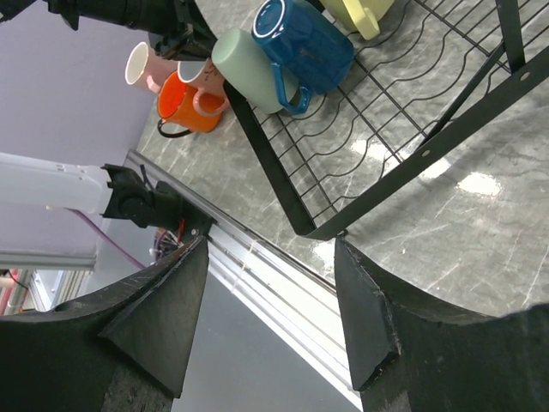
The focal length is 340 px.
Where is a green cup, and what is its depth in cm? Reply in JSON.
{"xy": [238, 59], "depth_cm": 40.1}
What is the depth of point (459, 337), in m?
0.044
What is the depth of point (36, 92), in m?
0.655
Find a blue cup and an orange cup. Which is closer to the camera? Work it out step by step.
Blue cup: pixel (292, 32), depth ≈ 35.2 cm
Orange cup: pixel (176, 96), depth ≈ 60.0 cm
Comparison: 35.2 < 60.0
Closer to the camera: blue cup
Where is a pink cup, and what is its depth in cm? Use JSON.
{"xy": [147, 70], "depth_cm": 60.4}
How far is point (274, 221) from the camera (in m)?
0.487
